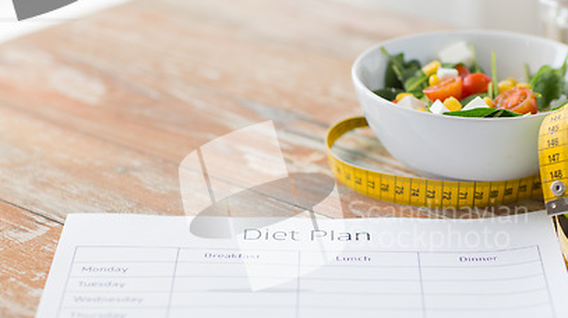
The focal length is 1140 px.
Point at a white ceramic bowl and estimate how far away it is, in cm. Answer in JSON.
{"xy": [464, 134], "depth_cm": 71.0}
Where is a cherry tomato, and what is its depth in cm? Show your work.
Location: (445, 89)
Opposite edges: (424, 94), (462, 85)
Span in the image = √((462 - 424)² + (94 - 85)²) = 39 px
Physical span ≈ 2.6 cm
Depth = focal length × physical span / span in the image = 1140 × 2.6 / 39 = 76.0 cm
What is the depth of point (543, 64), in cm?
79.9
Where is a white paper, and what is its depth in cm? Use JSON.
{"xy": [307, 308], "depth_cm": 64.1}
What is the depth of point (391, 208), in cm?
73.9
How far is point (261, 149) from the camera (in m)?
0.811
